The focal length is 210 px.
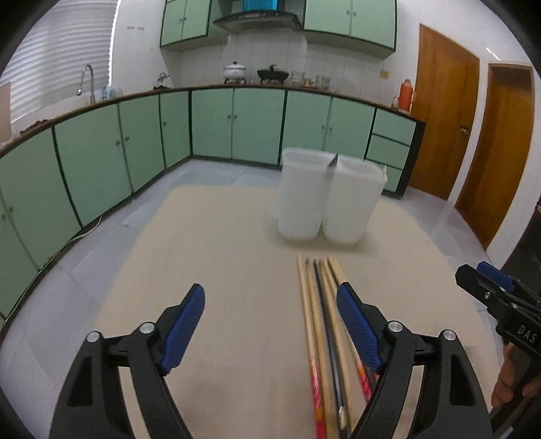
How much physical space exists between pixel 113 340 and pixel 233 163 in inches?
79.48

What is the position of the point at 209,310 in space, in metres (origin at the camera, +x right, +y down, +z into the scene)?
(-0.067, 0.089, 0.211)

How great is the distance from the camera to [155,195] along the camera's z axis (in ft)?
4.52

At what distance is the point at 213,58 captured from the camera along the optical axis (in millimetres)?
1720

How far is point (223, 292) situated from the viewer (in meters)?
0.23

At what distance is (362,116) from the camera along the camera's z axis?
135.2 cm

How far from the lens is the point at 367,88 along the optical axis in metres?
1.57

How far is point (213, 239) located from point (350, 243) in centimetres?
21.6

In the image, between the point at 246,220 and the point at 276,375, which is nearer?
the point at 276,375

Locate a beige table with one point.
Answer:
(220, 270)

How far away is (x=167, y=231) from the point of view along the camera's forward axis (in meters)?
0.31

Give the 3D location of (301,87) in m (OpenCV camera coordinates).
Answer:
(0.245, -1.139, 1.369)

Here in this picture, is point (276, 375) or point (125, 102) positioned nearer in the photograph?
point (276, 375)

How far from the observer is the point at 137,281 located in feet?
0.74

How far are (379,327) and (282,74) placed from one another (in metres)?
2.04

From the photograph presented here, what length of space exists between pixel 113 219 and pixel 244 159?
126.9cm

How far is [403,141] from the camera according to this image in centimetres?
134.8

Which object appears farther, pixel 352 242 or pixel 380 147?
pixel 380 147
